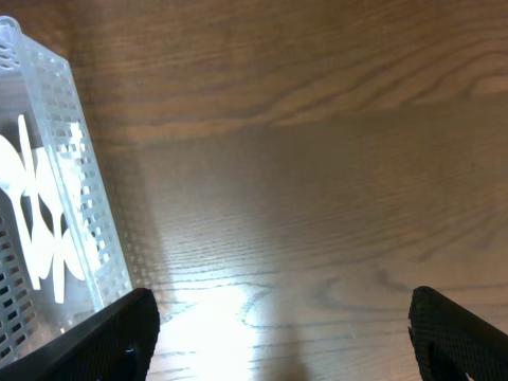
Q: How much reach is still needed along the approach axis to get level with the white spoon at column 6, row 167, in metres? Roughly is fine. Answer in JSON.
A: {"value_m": 0.24}
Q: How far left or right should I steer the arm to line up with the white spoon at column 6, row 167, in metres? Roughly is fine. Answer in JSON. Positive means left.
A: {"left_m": 0.27}
